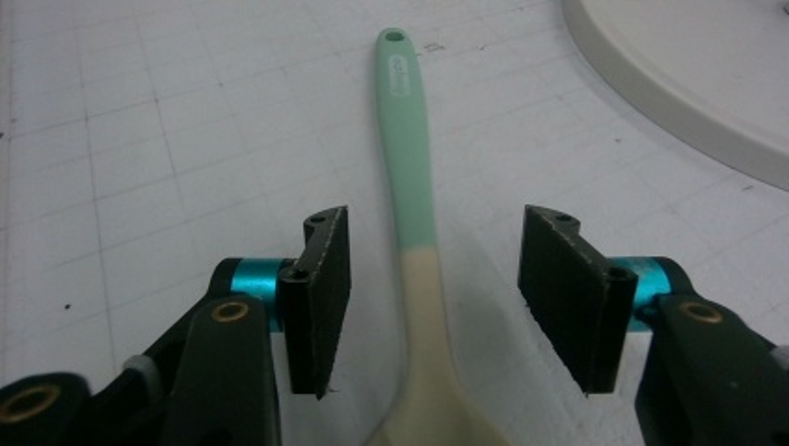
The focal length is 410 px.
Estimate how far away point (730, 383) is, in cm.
5.1
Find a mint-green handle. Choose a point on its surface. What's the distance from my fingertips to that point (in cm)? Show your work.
Where the fingertips would meet: at (426, 245), depth ≈ 11.2 cm
Mint-green handle: at (399, 78), depth ≈ 15.3 cm
Forward = object depth − fingertip depth = 15.3 − 11.2 = 4.1 cm
Right of the fingertips ≈ -0.7 cm
Down from the fingertips ≈ -6.1 cm
Straight-line distance = √(forward² + right² + down²) = √(4.1² + (-0.7)² + (-6.1)²) = 7.4 cm
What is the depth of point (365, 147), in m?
0.14
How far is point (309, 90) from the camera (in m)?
0.15
